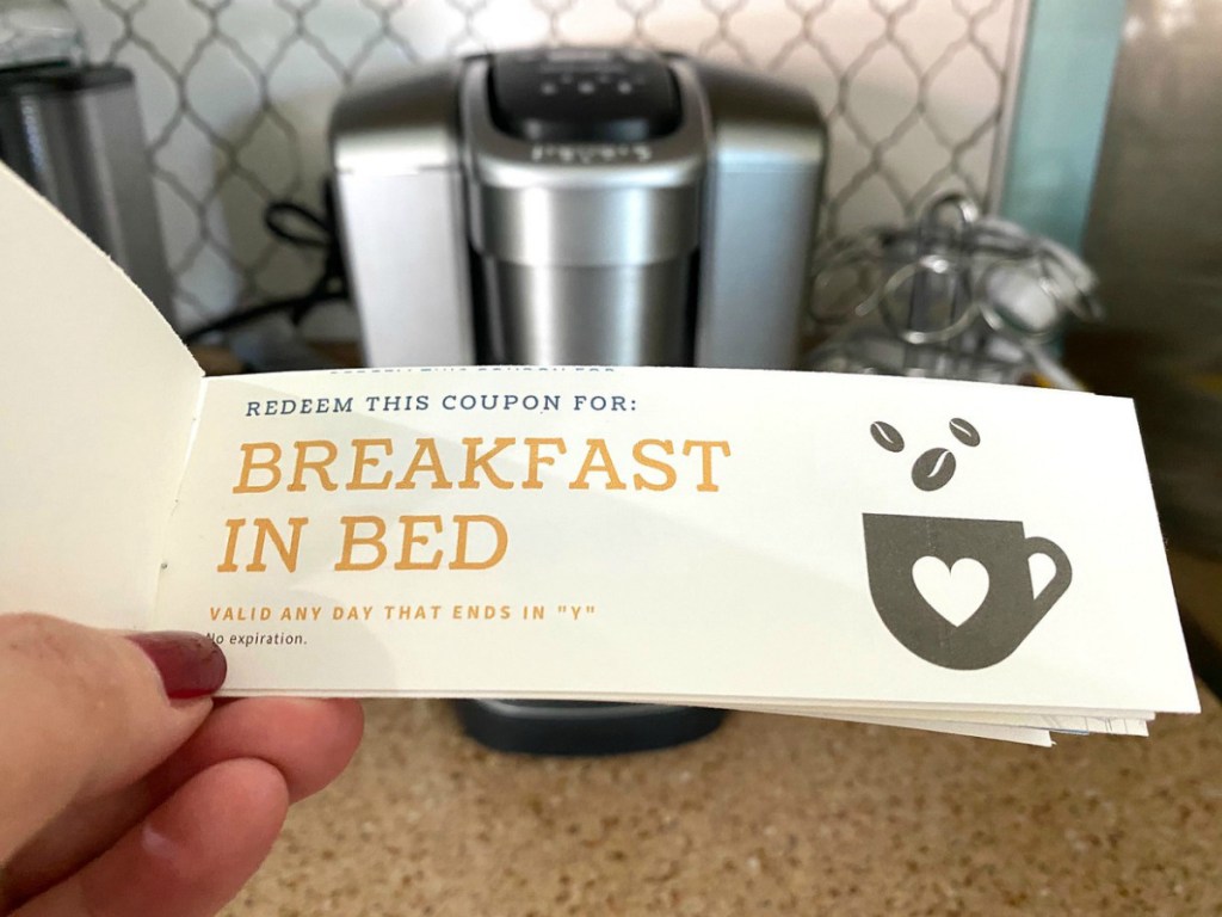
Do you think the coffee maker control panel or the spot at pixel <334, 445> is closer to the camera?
spot at pixel <334, 445>
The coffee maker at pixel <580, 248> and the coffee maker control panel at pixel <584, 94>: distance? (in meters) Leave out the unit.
0.076
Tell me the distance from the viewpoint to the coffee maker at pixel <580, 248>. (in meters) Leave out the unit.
0.699
